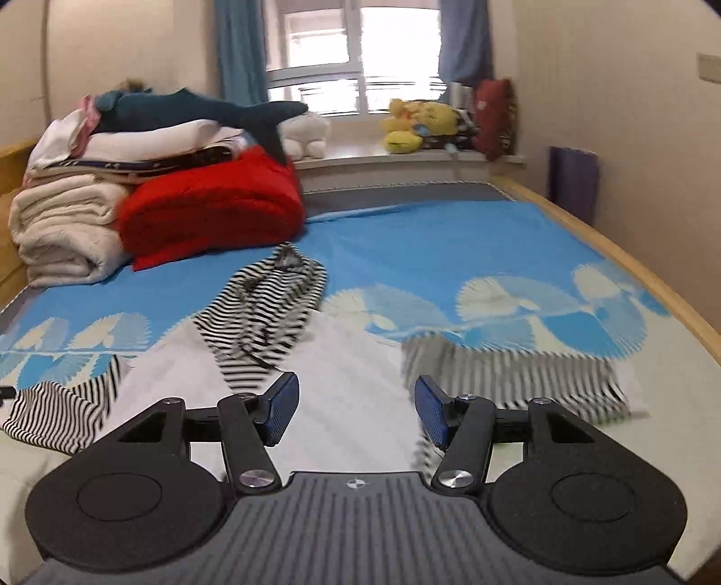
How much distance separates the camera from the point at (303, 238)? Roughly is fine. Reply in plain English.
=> Close to 97cm.
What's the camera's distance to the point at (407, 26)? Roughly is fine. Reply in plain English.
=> Somewhere near 169cm.
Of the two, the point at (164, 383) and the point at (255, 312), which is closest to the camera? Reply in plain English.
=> That would be the point at (164, 383).
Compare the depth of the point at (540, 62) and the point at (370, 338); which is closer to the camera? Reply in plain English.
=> I'd say the point at (370, 338).
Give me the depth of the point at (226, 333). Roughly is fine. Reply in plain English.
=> Roughly 58cm.
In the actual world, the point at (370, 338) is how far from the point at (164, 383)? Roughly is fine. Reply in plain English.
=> About 35cm apart.
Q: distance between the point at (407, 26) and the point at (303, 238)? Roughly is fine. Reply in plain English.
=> About 189cm.
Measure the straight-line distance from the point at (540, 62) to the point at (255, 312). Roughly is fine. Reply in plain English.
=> I'd say 157cm.
